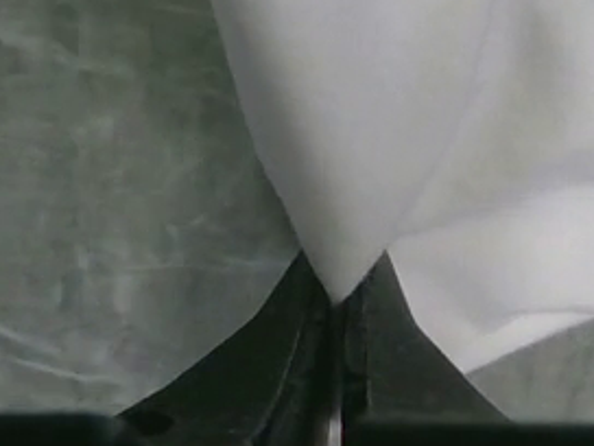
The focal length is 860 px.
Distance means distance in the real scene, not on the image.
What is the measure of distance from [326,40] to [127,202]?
5.9 centimetres

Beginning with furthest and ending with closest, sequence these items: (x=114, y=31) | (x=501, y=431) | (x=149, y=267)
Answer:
(x=149, y=267)
(x=114, y=31)
(x=501, y=431)

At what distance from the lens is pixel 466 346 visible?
206 mm

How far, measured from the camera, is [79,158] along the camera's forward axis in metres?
0.185

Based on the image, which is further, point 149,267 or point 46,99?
point 149,267

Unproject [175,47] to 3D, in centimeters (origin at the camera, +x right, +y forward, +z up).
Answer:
(-2.4, 17.5, 3.6)

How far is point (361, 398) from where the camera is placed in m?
0.084

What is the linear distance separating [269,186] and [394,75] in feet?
0.132

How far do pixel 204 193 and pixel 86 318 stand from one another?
42 millimetres

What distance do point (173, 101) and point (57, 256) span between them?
0.148 ft

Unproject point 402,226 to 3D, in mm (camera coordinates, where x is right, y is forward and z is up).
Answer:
(23, 184, -1)

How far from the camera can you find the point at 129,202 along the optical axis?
0.627 feet

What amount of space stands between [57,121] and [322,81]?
0.185ft

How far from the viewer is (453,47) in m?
0.169

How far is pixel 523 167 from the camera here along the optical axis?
178mm

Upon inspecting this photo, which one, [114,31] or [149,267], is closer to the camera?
[114,31]

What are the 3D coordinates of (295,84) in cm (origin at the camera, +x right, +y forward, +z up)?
(0.0, 16.6, 2.7)

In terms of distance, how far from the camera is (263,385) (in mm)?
87

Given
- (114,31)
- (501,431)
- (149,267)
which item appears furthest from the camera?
(149,267)

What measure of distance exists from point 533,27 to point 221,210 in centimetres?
7.8

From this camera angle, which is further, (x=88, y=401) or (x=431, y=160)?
(x=88, y=401)

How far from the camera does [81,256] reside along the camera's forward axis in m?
0.197

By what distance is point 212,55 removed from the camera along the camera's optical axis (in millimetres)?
176
